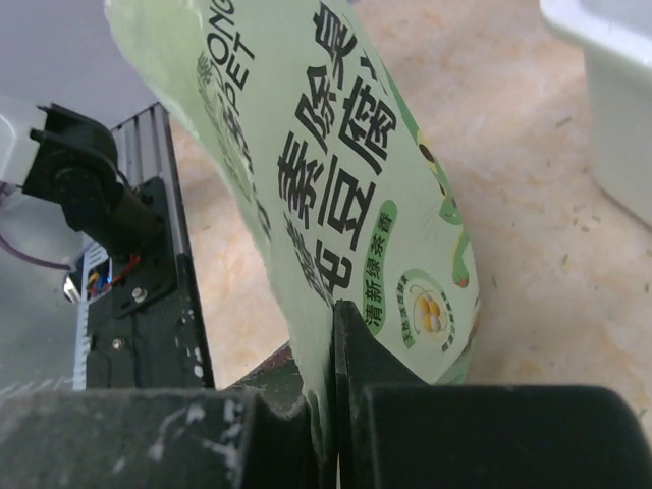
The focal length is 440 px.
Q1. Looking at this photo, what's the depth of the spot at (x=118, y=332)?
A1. Approx. 43 cm.

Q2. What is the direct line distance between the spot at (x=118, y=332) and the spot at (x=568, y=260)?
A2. Approx. 40 cm.

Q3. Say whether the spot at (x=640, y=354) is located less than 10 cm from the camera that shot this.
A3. No.

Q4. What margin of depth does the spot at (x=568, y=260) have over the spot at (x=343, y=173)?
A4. Approx. 14 cm.

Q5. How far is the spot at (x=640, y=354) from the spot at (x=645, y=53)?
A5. Approx. 17 cm.

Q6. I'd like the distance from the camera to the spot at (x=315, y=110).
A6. Approx. 14 cm.

